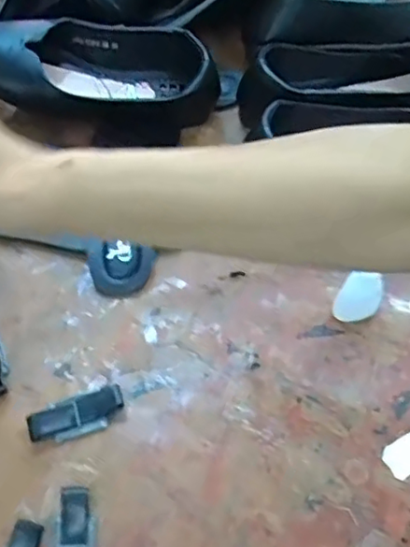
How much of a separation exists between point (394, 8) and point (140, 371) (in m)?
0.391

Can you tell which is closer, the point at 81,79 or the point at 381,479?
the point at 381,479

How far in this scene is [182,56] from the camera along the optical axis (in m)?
0.562

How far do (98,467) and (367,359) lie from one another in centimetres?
20.6

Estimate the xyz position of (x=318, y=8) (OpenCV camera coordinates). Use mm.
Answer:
(103, -240, 558)

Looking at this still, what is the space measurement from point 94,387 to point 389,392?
21.1 centimetres

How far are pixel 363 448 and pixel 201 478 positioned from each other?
11.2cm

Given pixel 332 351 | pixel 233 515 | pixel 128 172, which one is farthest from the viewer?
pixel 332 351

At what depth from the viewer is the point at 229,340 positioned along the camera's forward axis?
468 mm

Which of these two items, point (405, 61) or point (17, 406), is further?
point (405, 61)

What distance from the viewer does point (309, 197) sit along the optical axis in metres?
0.276

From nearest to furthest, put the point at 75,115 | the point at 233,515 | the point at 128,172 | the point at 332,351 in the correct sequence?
the point at 128,172 → the point at 233,515 → the point at 332,351 → the point at 75,115

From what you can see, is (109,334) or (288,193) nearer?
(288,193)

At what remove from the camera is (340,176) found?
0.276 metres

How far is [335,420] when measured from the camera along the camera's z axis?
0.436 metres

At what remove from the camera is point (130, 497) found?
16.11 inches

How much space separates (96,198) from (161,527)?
23.7 centimetres

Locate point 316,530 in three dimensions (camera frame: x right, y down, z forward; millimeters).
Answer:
(70, 163, 399)

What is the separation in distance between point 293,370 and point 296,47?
308mm

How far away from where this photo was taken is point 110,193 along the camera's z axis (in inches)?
10.64

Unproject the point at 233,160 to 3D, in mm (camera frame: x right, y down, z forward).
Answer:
(13, -51, 276)

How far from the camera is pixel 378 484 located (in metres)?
0.414

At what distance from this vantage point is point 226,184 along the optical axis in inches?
10.78
